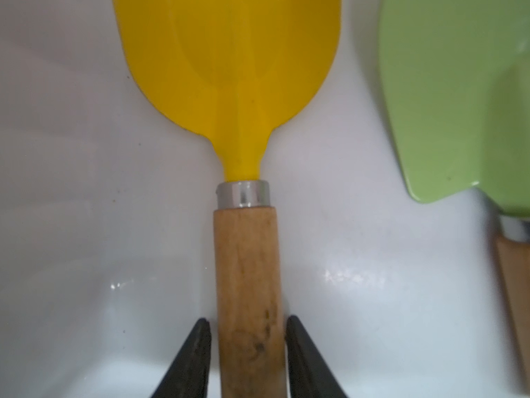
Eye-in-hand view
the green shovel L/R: Right
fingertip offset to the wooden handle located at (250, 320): 0 cm to the right / 2 cm up / 1 cm back
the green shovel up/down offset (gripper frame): 9 cm up
